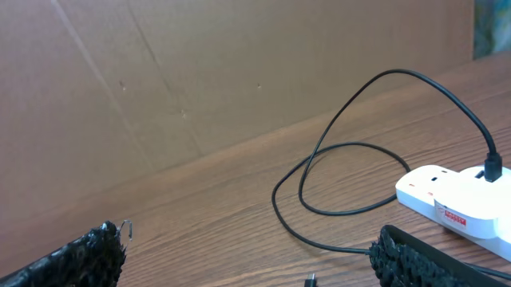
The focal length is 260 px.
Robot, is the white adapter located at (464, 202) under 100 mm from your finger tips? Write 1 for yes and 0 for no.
0

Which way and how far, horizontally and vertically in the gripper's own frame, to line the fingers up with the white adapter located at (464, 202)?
right: 185 mm and down: 70 mm

